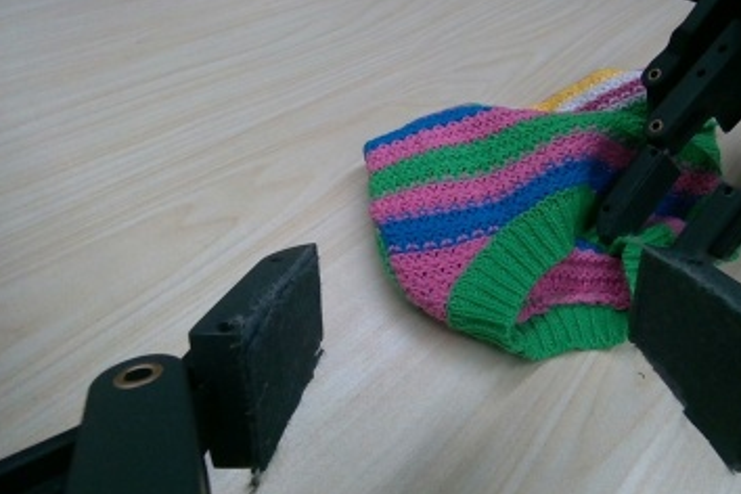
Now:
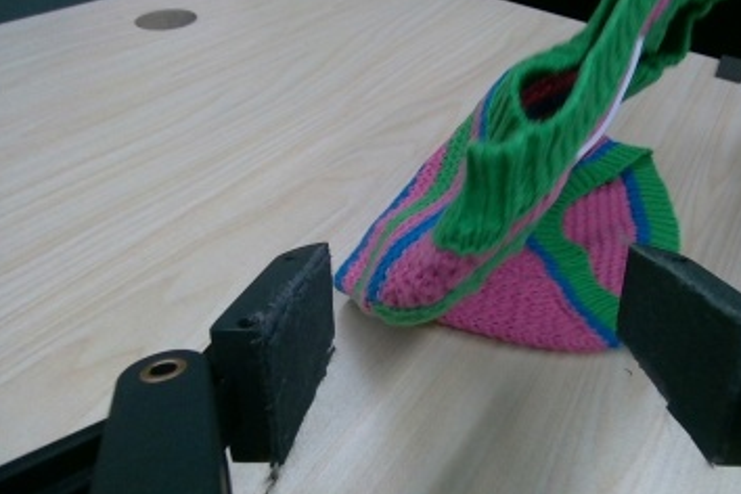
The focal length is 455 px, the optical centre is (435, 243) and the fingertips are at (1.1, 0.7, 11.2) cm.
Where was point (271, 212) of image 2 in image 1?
[351, 125]
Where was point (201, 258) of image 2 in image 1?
[289, 154]
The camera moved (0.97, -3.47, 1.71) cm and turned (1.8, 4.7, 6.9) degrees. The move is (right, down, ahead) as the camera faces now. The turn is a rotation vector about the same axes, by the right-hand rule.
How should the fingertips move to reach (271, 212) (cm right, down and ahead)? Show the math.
Match in image 1: (351, 125)
Lens distortion: small
Without the rotation = (351, 125) rotated by (-1.8, -4.7, -6.9) degrees = (300, 151)
Parallax in y = 151 − 212 = -61 px
Pixels from centre = 151 − 243 = -92 px
Depth = (focal length × move down − pixels from centre × move ahead) ÷ parallax = (455 × (-3.47) − (-92) × 1.71) ÷ (-61) = (-1578.85 − (-157.32)) ÷ (-61) = -1421.53 ÷ (-61) = 23.3 cm
Right of the camera = (x − centre x) × depth ÷ focal length = (271 − 435) × 23.3 ÷ 455 = -8.4 cm
Down from the camera = (y − centre y) × depth ÷ focal length = (212 − 243) × 23.3 ÷ 455 = -1.6 cm
Offset = (right, down, depth) − fingertips = (-8.4, -1.6, 23.3) − (1.1, 0.7, 11.2) = (-9.5, -2.3, 12.1) cm
Between the fingers? no
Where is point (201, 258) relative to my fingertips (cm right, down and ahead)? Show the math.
Match in image 1: (289, 154)
Lens distortion: small
Without the rotation = (289, 154) rotated by (-1.8, -4.7, -6.9) degrees = (238, 187)
Parallax in y = 187 − 258 = -71 px
Pixels from centre = 187 − 243 = -56 px
Depth = (focal length × move down − pixels from centre × move ahead) ÷ parallax = (455 × (-3.47) − (-56) × 1.71) ÷ (-71) = (-1578.85 − (-95.76)) ÷ (-71) = -1483.09 ÷ (-71) = 20.9 cm
Right of the camera = (x − centre x) × depth ÷ focal length = (201 − 435) × 20.9 ÷ 455 = -10.7 cm
Down from the camera = (y − centre y) × depth ÷ focal length = (258 − 243) × 20.9 ÷ 455 = 0.7 cm
Offset = (right, down, depth) − fingertips = (-10.7, 0.7, 20.9) − (1.1, 0.7, 11.2) = (-11.8, 0.0, 9.7) cm
Between the fingers? no
